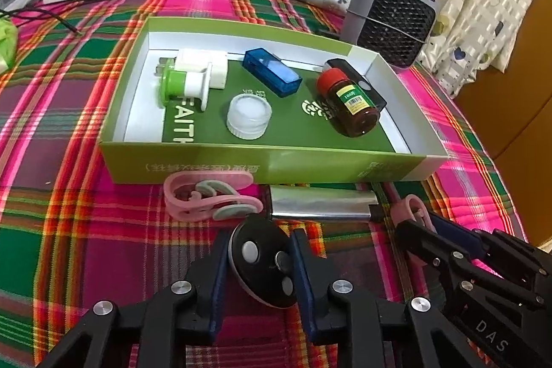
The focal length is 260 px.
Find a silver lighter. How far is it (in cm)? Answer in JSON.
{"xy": [321, 204], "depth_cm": 14.5}
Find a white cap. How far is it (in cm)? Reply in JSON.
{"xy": [249, 110], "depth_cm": 16.1}
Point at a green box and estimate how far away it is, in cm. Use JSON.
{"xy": [259, 164], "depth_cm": 13.5}
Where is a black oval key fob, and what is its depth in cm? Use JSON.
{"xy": [263, 270], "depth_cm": 10.2}
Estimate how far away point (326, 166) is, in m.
0.146
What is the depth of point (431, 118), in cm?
27.0
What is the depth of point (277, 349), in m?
0.102
